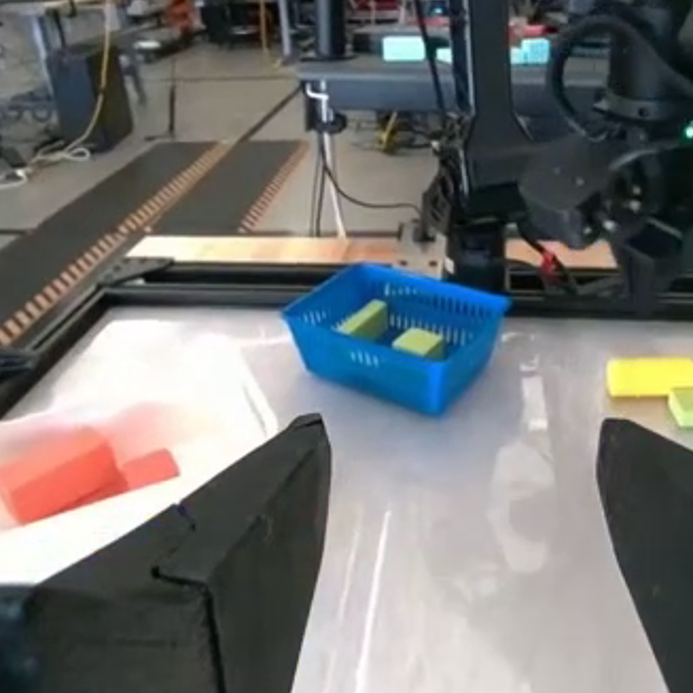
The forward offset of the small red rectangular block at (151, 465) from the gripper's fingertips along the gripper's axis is 27.5 centimetres.
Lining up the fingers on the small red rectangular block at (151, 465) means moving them 16.9 centimetres to the left and 17.2 centimetres down.
